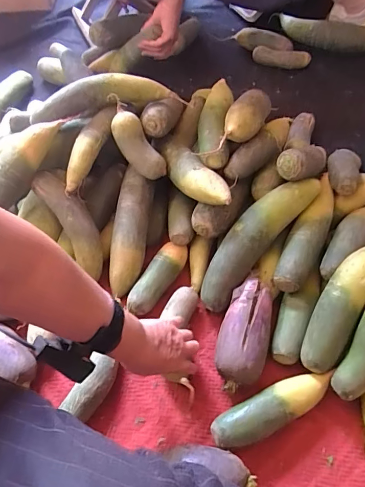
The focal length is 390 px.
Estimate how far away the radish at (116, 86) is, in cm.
66.7
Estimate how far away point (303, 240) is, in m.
0.612
